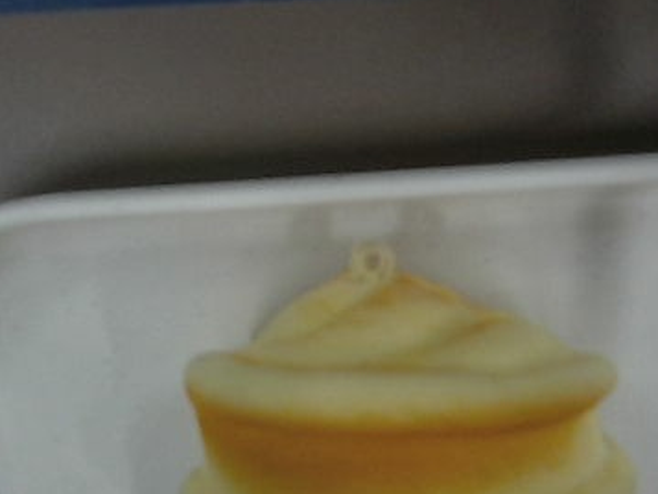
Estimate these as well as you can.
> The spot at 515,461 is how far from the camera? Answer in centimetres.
roughly 10.1 centimeters
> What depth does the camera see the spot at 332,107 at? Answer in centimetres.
roughly 12.7 centimeters
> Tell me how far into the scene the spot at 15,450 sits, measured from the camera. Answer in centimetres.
roughly 14.2 centimeters
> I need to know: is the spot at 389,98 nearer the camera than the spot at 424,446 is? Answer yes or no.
no
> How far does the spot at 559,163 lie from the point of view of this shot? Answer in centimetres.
roughly 12.3 centimeters
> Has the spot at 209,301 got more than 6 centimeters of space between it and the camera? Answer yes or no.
yes
